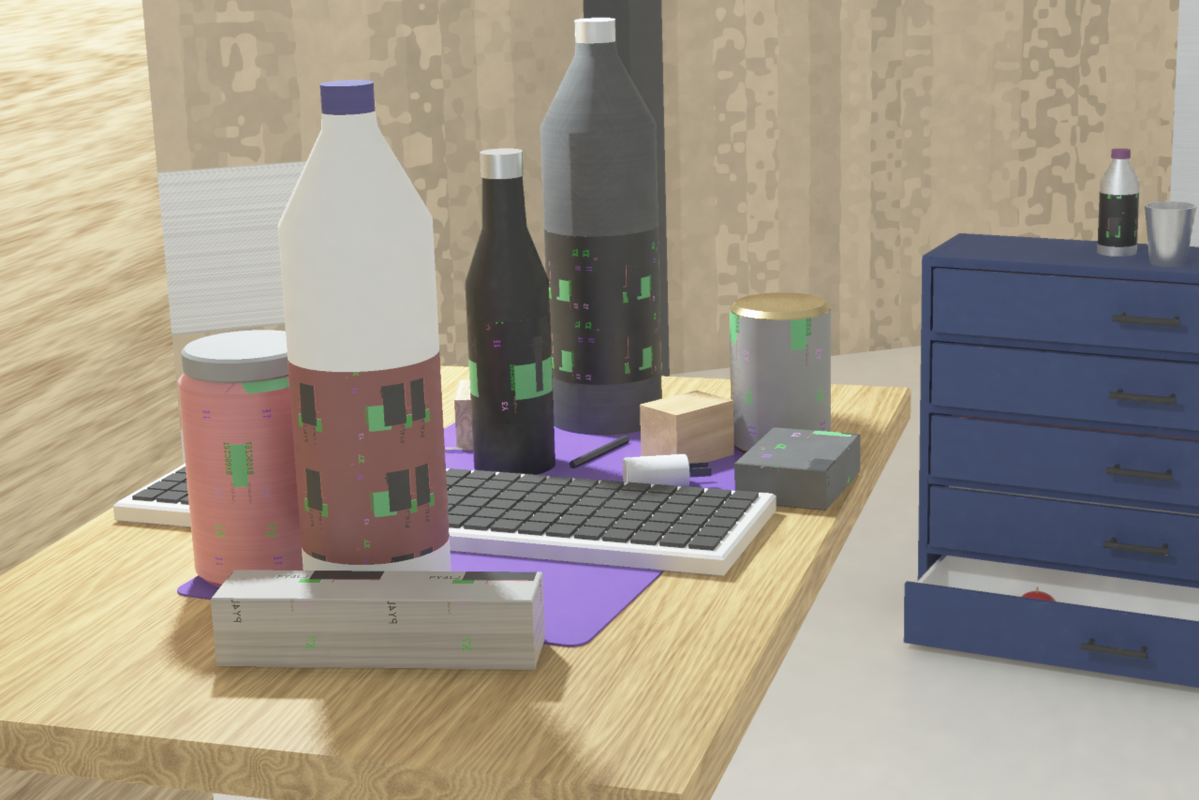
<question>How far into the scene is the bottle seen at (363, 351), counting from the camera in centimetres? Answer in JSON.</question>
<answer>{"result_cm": 111.0}</answer>
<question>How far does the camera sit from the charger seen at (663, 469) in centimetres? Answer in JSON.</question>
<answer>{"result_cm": 138.3}</answer>
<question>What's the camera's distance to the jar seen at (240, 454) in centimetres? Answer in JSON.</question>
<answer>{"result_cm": 119.1}</answer>
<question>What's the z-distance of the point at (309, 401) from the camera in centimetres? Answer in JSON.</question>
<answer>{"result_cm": 112.8}</answer>
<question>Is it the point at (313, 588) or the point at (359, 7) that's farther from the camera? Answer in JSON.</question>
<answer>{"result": "point at (359, 7)"}</answer>
